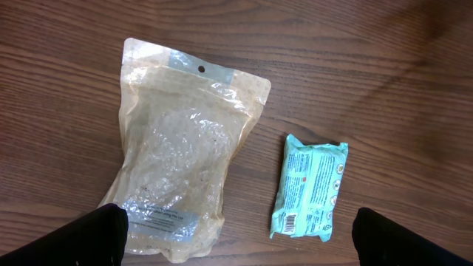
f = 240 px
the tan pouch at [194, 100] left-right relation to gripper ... Left.
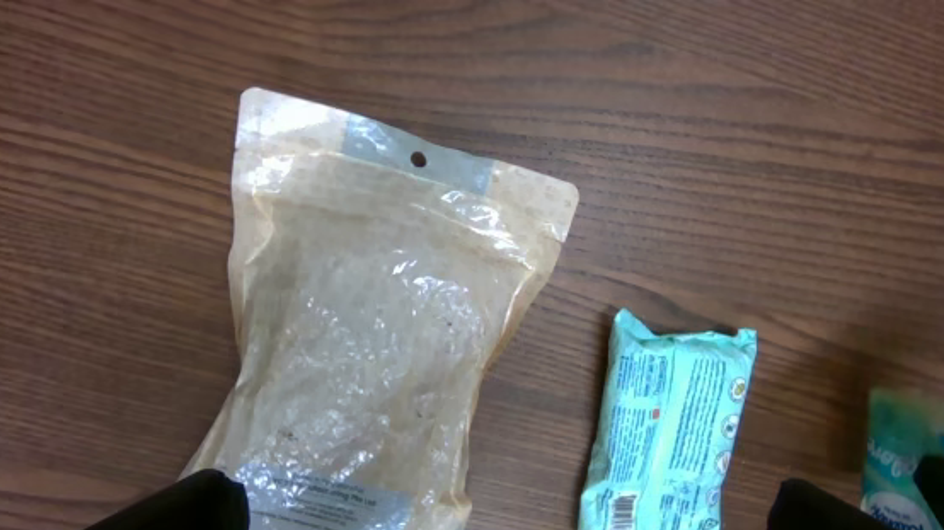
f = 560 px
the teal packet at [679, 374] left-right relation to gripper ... Right.
